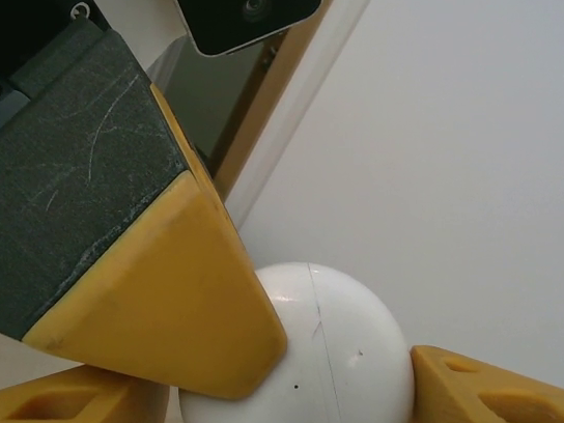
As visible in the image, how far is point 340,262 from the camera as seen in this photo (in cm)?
69.0

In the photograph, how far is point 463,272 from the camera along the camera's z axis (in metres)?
0.568

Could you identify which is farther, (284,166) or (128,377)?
(284,166)

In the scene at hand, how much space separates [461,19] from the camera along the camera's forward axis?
0.556m

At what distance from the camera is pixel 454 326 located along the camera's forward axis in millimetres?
579

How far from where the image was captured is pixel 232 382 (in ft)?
0.232

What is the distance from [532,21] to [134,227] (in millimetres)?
605

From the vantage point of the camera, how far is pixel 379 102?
635 millimetres

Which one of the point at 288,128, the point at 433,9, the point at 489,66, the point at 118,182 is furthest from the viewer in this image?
the point at 288,128

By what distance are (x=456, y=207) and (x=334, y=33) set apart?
1.144ft

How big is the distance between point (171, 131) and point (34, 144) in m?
0.021

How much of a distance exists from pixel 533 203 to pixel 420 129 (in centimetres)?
18.1

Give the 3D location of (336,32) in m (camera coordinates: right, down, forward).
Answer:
(0.090, -0.296, 0.678)

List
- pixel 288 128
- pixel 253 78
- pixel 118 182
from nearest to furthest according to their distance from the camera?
pixel 118 182, pixel 288 128, pixel 253 78

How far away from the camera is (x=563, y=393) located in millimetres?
69

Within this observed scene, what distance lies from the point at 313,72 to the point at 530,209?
1.323ft

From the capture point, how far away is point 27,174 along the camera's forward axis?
0.204ft

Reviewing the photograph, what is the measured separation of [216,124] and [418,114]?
44.4 centimetres

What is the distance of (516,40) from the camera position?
1.693 ft

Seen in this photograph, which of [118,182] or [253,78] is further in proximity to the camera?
[253,78]

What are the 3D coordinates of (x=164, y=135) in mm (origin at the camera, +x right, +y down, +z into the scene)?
(-19, -12, 65)

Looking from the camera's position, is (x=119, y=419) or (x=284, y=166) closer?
(x=119, y=419)

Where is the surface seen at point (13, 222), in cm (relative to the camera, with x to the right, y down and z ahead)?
(-4.0, 0.2, 6.0)
